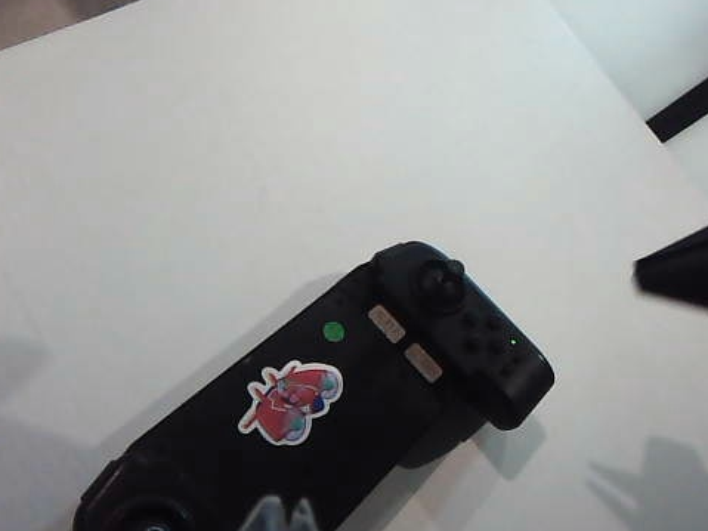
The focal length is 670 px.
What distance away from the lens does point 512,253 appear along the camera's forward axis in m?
0.41

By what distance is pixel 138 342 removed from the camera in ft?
0.99

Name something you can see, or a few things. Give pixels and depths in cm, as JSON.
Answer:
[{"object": "remote control", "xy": [314, 423], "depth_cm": 28.9}]

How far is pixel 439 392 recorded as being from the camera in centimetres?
31.6

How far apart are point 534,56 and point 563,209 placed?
0.12 m

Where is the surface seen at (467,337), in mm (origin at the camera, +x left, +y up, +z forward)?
(-55, -35, 322)

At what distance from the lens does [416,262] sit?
0.33 meters

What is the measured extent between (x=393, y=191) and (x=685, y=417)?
22.5 centimetres

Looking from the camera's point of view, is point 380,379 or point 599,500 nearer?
point 380,379

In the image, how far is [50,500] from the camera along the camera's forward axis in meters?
0.27

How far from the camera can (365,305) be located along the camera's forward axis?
324 millimetres

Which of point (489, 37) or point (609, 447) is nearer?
point (609, 447)

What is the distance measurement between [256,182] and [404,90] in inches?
5.00

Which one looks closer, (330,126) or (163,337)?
(163,337)

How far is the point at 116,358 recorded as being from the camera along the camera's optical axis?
0.30m

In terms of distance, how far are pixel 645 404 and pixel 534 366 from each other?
0.12 m

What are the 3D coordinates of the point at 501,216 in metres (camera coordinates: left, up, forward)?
(-0.092, 0.030, 0.417)

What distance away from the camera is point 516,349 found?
325 mm
